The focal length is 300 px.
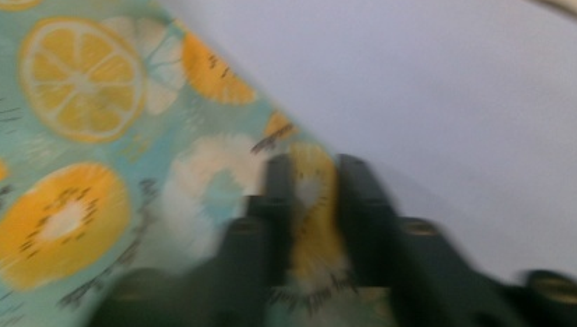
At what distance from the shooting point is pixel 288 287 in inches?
2.98

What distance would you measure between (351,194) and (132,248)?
0.06 meters

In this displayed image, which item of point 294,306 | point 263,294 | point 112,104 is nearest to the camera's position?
point 263,294

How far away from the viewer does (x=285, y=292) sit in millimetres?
75

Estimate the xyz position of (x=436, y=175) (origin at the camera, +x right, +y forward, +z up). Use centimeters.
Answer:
(5.2, 10.6, -0.4)

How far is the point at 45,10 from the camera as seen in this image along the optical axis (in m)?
0.09

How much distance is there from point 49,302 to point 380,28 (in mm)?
150

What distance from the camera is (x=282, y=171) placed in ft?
0.28

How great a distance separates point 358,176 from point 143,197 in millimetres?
62

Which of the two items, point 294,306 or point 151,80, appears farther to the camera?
point 151,80

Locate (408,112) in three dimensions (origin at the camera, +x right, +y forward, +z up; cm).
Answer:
(4.6, 11.6, 2.0)

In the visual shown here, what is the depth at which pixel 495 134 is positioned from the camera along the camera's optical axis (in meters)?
0.11

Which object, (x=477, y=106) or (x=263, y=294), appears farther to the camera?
(x=477, y=106)

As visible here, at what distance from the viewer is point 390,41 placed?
0.13 meters

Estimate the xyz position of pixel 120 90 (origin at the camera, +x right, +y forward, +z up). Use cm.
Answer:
(-5.4, 9.6, 2.4)

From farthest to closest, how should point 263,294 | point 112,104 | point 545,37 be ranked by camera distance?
point 545,37
point 112,104
point 263,294

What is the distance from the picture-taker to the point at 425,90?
0.12 meters

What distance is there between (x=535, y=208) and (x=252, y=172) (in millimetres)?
92

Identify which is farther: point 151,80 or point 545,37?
point 545,37

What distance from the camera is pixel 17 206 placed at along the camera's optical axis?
86 millimetres

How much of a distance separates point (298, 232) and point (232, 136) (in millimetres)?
36

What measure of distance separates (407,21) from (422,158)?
0.217 ft

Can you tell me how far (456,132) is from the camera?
0.11 metres
